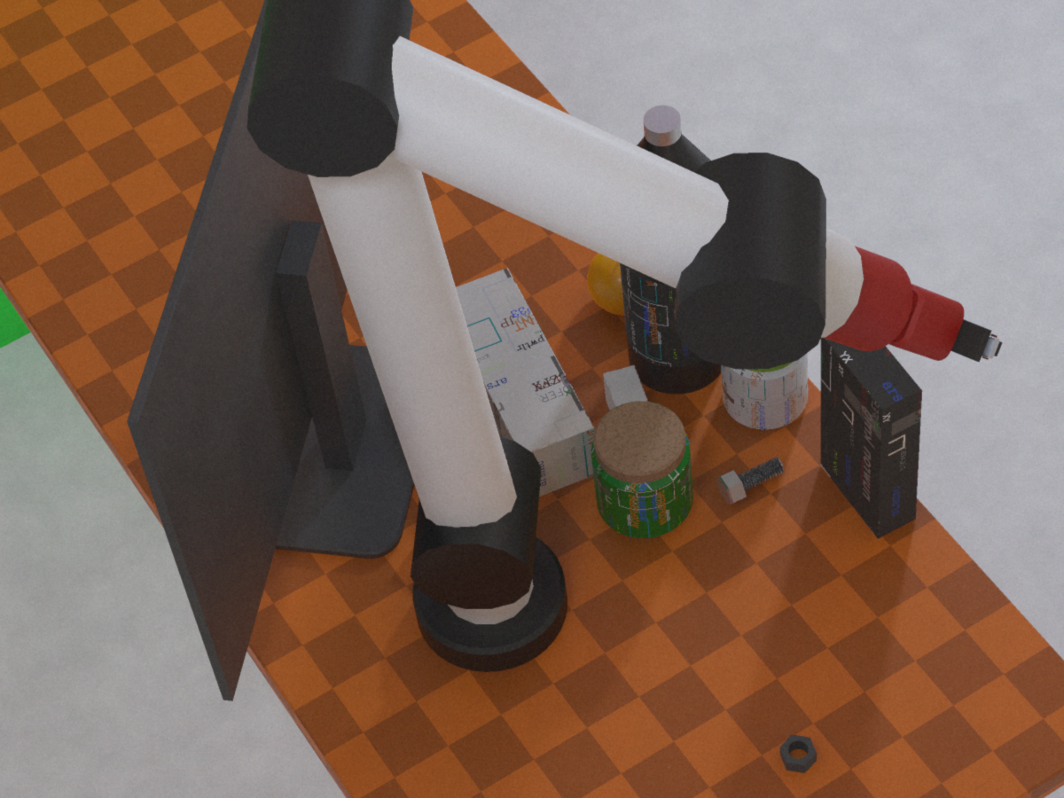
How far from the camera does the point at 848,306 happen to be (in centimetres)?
180.0

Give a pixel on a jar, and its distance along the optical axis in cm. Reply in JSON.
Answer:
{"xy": [642, 470], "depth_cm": 224.0}

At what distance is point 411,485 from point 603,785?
1.103 feet

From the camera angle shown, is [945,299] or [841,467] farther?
[841,467]

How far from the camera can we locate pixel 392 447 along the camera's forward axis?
2382mm

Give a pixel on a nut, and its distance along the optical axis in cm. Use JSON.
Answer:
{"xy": [801, 745], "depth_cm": 217.6}

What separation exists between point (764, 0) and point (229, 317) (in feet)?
6.640

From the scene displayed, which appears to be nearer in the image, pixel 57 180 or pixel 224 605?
pixel 224 605

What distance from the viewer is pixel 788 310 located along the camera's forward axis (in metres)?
1.738

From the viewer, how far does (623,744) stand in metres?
2.199

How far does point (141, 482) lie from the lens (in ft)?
7.857

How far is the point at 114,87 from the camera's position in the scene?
8.806ft

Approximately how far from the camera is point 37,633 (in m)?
3.381

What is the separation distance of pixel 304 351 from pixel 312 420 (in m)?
0.178

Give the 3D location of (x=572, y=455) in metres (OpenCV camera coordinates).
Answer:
(0.034, 0.048, 2.322)

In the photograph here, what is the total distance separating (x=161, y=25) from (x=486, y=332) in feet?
1.903

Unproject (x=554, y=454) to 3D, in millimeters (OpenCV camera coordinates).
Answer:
(19, 47, 2311)

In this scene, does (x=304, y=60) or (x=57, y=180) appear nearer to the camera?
(x=304, y=60)

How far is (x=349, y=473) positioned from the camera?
2369 millimetres
